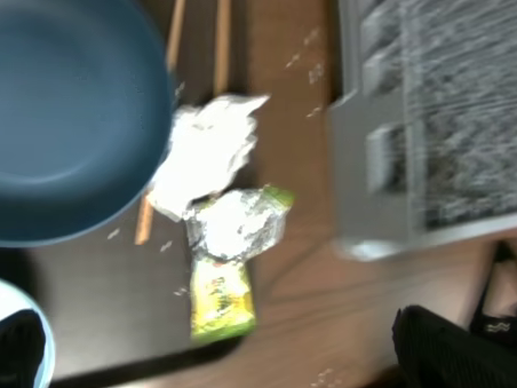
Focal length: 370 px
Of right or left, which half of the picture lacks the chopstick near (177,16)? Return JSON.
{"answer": "right"}
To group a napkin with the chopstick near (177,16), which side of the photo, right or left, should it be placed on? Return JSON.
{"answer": "left"}
